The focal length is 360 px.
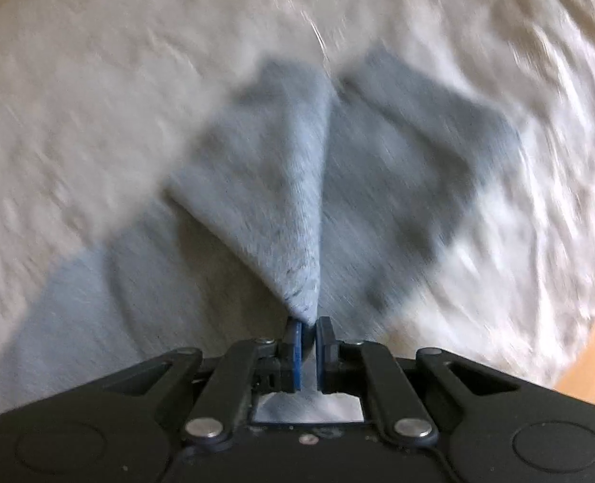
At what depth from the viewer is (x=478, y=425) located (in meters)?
0.05

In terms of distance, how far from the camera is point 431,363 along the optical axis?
0.08m

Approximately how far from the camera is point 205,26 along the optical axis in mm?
253

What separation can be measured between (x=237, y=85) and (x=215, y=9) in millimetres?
99

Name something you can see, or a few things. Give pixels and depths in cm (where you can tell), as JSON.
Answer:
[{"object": "pants", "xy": [281, 194]}, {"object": "cloth", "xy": [415, 165]}, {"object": "bedspread", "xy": [62, 118], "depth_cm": 26.7}]

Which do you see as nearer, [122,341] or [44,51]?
[122,341]

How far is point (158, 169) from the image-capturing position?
0.23m

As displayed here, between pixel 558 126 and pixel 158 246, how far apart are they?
300mm

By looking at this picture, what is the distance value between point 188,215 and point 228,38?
148 millimetres

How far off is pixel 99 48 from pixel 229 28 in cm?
15.2

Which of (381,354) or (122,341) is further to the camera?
(122,341)

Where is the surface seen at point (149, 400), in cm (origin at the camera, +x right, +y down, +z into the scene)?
(-3.0, 3.2, 6.3)

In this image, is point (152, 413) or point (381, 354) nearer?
point (152, 413)

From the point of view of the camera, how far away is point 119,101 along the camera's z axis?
25.3cm

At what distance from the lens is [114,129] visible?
0.25 metres

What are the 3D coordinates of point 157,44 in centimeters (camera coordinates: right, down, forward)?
(-12.5, -17.4, 26.0)

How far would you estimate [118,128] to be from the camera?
24.6 centimetres

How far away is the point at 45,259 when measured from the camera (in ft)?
0.77
